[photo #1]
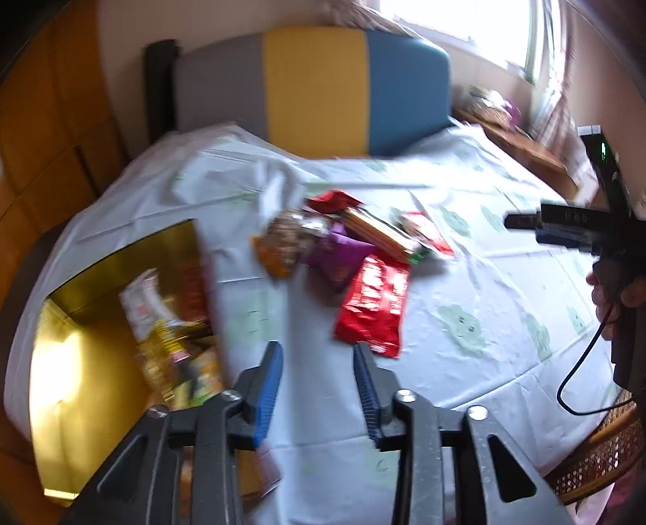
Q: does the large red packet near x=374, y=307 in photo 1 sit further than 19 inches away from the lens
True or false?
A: false
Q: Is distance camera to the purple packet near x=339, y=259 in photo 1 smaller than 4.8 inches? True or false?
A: false
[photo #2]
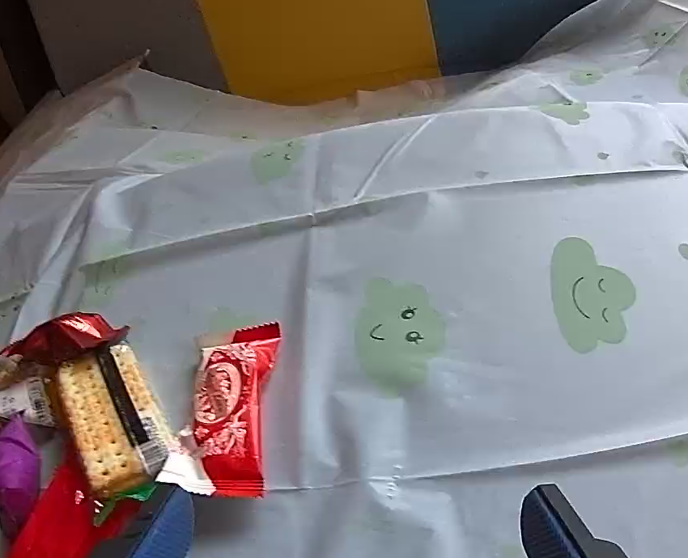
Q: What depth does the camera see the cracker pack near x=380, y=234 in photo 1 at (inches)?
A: about 10.1 inches
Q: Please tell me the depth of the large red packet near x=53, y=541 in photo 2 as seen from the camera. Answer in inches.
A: about 7.4 inches
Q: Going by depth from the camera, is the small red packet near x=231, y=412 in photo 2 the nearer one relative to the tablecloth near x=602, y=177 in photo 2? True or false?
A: true
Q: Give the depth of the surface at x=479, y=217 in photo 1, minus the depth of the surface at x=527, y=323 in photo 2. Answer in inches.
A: 4.6 inches
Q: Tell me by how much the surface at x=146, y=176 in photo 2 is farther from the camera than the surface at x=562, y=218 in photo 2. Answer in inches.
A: about 6.9 inches
